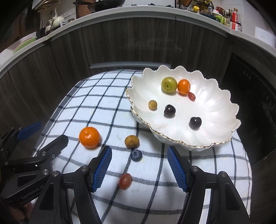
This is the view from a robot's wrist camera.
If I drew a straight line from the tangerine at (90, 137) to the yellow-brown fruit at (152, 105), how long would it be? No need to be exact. ~6 in
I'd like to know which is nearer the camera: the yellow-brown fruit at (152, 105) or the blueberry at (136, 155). the blueberry
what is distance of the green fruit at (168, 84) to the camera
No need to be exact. ~11 in
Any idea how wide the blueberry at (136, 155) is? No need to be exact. ~1 in
